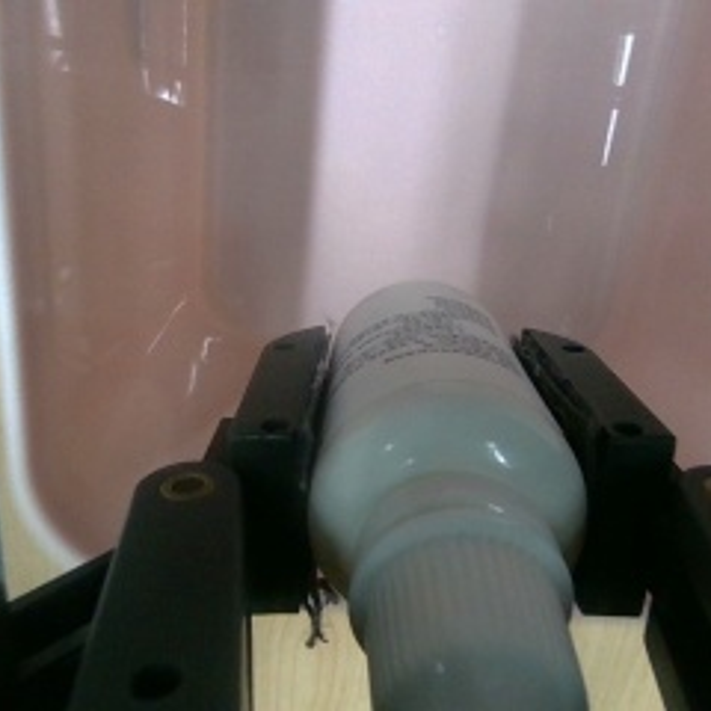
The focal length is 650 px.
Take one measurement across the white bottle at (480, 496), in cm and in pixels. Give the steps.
Real size ~ 3.0 cm
Edges: (312, 496), (582, 496)
Size in the image = 582 - 312 = 270 px
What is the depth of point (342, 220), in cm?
21.3
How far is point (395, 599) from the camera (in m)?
0.059
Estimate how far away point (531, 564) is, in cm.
6.1
